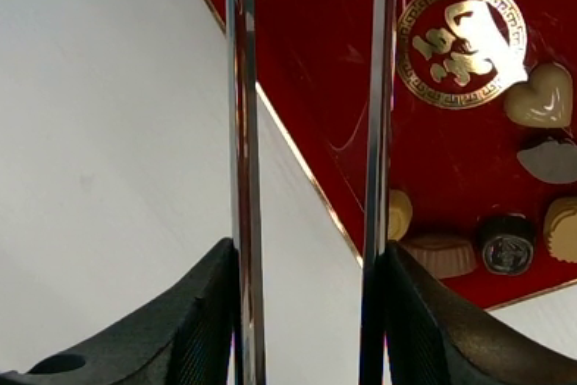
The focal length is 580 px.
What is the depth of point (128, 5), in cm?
26.1
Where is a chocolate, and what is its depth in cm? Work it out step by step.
Pixel: (504, 235)
Edges: (506, 216), (506, 275)
Size in the image = 275 - 216 = 59 px
Actual size ≈ 2.8 cm
Distance = focal length · actual size / size in the image = 580 · 2.8 / 59 = 27.5 cm
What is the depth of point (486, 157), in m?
0.26
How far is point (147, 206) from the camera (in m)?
0.31
